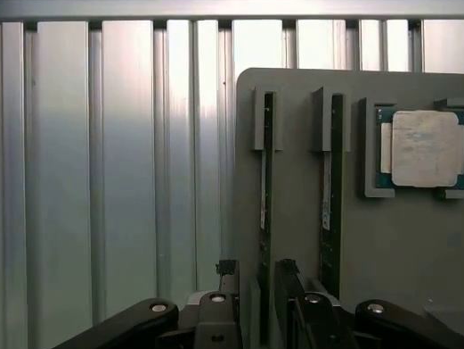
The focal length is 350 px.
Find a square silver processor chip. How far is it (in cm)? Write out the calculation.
Position in the image: (427, 137)
Opposite edges: (427, 111), (427, 186)
Apparent span = 186 − 111 = 75 px
Real span ≈ 4.3 cm
Distance = focal length × real span ÷ apparent span = 350 × 4.3 ÷ 75 = 20.1 cm
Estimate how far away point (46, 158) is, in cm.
21.3
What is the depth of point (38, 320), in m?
0.21
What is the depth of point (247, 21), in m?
0.22
